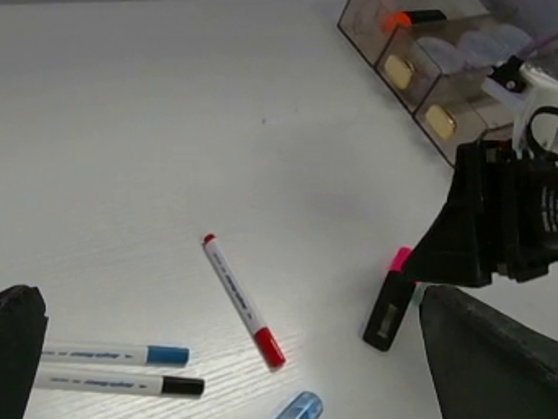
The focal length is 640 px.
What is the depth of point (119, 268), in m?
0.490
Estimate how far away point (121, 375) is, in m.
0.435
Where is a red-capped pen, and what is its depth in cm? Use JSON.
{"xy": [256, 325], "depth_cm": 49.3}
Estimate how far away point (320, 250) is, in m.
0.561
